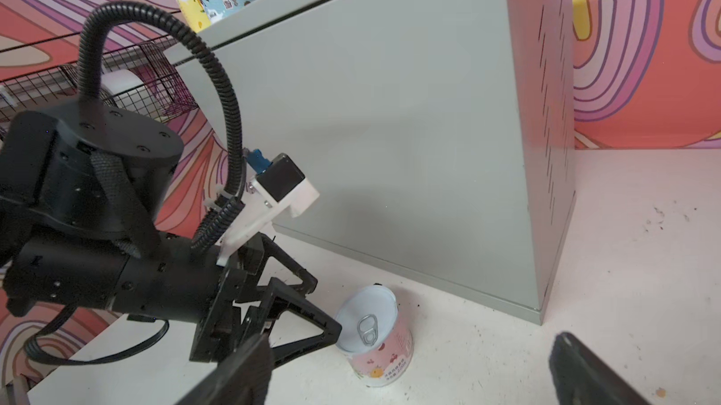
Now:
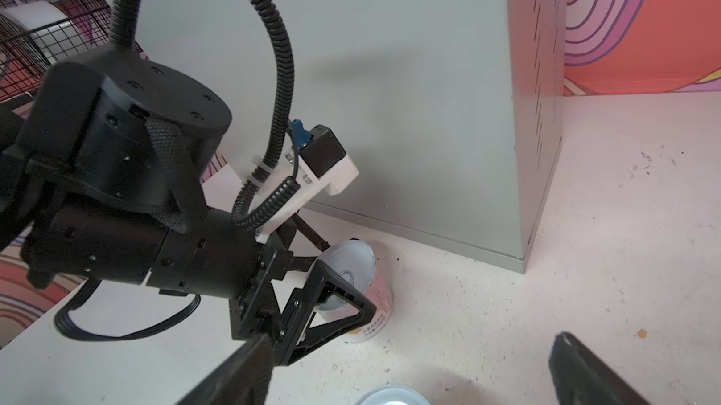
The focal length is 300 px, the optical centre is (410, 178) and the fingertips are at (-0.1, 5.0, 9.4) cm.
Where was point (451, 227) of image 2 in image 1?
[467, 274]
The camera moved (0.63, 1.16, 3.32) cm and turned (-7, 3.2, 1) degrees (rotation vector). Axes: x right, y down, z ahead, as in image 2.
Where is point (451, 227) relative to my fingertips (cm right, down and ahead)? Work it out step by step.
In image 1: (467, 274)
Lens distortion: small
With the camera's turn undone = (467, 274) rotated by (7, -3.2, -1) degrees = (450, 233)
Parallax in y = 233 − 227 = 6 px, too small to triangulate
Depth ≈ 32.6 cm
Right of the camera ≈ 4.5 cm
Down from the camera ≈ 5.0 cm
Offset = (right, down, depth) − fingertips = (4.5, 5.0, 32.6) − (-0.1, 5.0, 9.4) = (4.6, 0.0, 23.2) cm
Between the fingers? no
